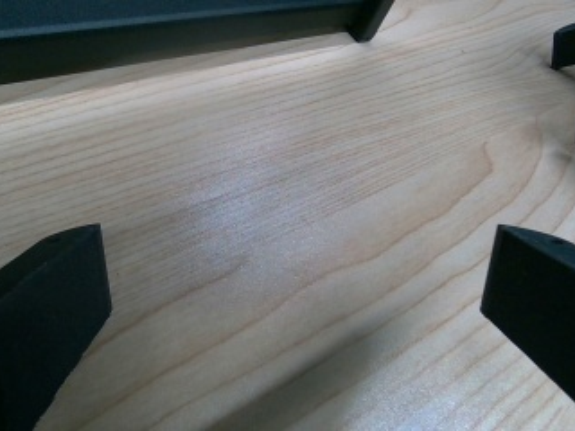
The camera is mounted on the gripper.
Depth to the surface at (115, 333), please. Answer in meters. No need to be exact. Maybe 0.10 meters.
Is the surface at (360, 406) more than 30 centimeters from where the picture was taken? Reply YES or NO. NO.
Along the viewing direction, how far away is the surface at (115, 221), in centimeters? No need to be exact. The surface at (115, 221) sits about 12 centimeters away.
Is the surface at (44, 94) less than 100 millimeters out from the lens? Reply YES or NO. NO.
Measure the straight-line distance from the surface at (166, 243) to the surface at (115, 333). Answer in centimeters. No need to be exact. 3 centimeters or so.
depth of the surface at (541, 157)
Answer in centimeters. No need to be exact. The depth is 22 centimeters.
